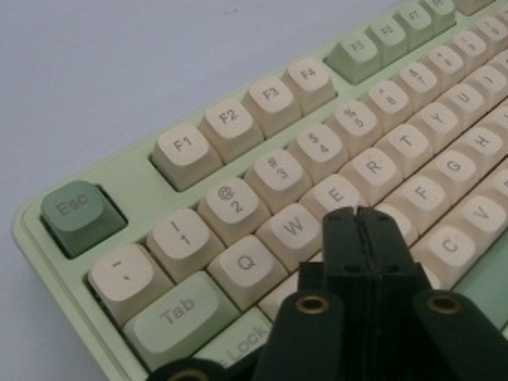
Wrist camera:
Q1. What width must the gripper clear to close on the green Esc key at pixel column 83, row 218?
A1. Best guess: 18 millimeters.

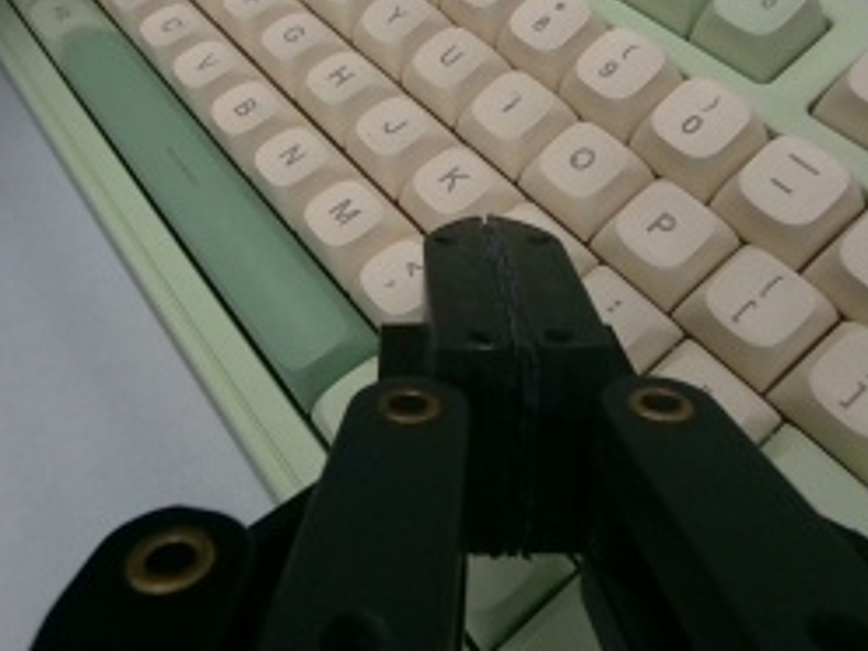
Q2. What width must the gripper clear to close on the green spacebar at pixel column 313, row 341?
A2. Best guess: 17 millimeters.

